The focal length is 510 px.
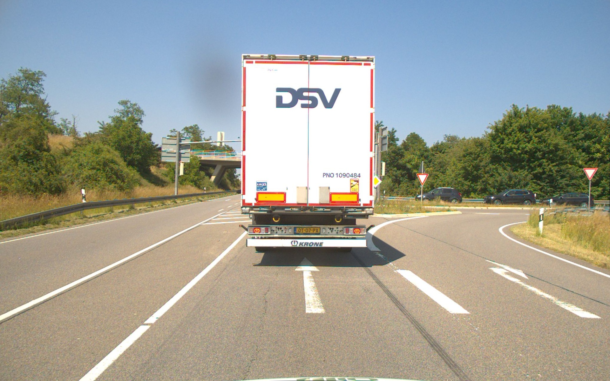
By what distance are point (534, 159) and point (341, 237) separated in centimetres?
4818

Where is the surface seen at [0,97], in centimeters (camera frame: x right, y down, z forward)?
(-4453, -1229, 7390)

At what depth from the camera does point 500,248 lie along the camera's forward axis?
1394 cm

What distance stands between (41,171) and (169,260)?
2265 cm

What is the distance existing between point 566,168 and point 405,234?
43.6 meters

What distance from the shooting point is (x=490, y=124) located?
57405 mm

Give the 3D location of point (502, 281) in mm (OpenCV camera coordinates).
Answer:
(3283, 1521, 8738)

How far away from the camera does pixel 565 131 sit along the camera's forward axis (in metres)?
54.8

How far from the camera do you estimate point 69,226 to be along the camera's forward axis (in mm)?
18970

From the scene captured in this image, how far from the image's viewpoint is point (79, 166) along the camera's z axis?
36.9 metres

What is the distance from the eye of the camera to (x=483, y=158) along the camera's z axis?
57463 mm

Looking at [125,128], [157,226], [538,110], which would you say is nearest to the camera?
[157,226]

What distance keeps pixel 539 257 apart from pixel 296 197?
20.7 feet

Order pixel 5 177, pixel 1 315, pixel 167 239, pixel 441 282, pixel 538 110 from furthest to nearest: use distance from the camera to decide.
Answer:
pixel 538 110 > pixel 5 177 > pixel 167 239 > pixel 441 282 > pixel 1 315

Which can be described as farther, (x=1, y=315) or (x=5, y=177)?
(x=5, y=177)

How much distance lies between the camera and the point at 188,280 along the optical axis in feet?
27.8

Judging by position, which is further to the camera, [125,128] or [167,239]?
[125,128]

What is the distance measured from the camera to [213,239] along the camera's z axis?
15039mm

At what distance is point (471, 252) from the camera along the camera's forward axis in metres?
12.8

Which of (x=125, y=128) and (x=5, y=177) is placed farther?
(x=125, y=128)

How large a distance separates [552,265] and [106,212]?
2119 centimetres

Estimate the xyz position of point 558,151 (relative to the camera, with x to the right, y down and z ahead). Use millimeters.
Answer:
(25525, -3491, 52688)

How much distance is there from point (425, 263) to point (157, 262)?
5520 mm
